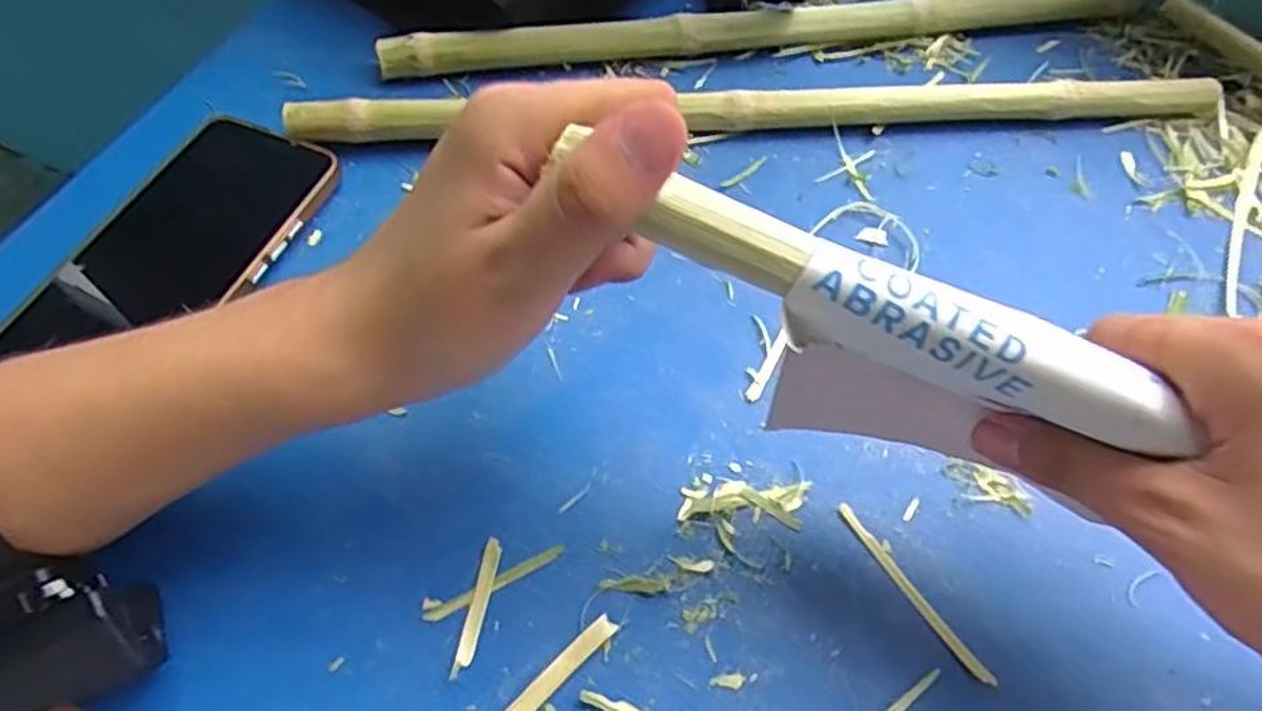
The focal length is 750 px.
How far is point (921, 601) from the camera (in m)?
0.29
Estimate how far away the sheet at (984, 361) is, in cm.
23.2
